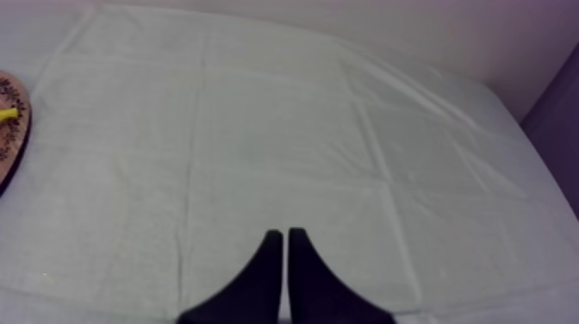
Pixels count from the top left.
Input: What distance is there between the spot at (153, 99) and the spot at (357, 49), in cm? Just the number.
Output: 39.7
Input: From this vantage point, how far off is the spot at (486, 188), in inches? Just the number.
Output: 17.2
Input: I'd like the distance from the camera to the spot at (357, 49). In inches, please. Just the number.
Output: 24.1
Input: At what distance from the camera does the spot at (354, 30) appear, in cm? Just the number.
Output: 62.5
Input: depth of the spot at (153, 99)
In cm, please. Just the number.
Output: 38.1
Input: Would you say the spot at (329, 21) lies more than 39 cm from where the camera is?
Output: yes
